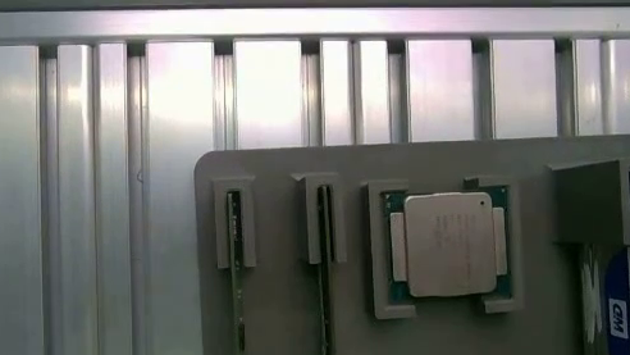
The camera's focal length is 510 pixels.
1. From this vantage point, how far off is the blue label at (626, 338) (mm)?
195 mm.
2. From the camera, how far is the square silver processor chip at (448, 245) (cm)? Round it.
21 cm.
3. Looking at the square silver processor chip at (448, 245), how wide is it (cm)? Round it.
4 cm.
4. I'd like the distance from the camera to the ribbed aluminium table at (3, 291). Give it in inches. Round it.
9 in.
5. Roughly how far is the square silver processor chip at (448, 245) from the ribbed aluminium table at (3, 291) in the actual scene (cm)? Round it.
19 cm.
